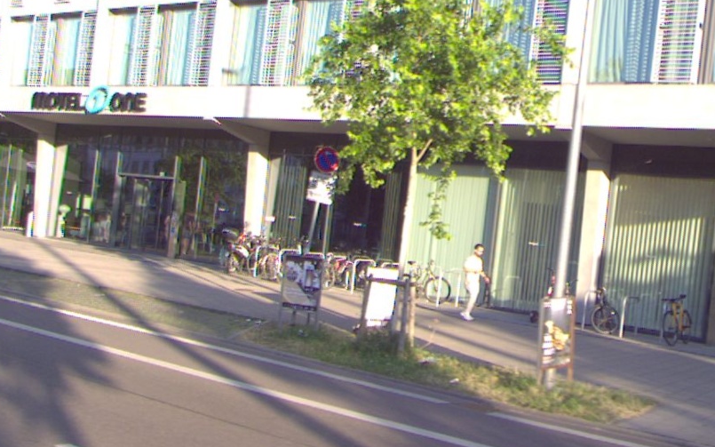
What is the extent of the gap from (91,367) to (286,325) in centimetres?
571

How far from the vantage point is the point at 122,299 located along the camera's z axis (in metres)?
18.2

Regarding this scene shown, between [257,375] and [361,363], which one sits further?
[361,363]

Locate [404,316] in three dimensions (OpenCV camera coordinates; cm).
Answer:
(70, 128, 1246)

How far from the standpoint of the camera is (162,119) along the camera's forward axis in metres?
28.2

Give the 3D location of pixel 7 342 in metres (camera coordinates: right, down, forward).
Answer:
(-4.07, 1.37, 11.09)

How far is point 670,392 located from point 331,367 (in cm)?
478

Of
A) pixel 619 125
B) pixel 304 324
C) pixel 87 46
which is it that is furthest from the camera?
pixel 87 46

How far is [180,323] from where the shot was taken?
604 inches

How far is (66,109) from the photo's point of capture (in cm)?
3062

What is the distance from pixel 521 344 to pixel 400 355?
3.94 meters

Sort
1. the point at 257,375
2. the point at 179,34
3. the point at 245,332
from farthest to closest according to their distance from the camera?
1. the point at 179,34
2. the point at 245,332
3. the point at 257,375

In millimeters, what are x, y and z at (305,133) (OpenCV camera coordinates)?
(-1452, -2533, 26682)

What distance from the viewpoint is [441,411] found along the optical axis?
383 inches

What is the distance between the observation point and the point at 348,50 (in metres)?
13.3

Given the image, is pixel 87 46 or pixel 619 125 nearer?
pixel 619 125

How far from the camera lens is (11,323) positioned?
1322 centimetres

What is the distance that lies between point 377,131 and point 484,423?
16.6 ft

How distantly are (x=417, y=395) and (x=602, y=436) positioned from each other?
96.6 inches

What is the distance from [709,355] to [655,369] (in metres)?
2.77

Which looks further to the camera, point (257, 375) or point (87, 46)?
point (87, 46)

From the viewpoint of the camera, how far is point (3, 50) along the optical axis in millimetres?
33704

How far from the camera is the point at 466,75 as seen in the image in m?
12.3
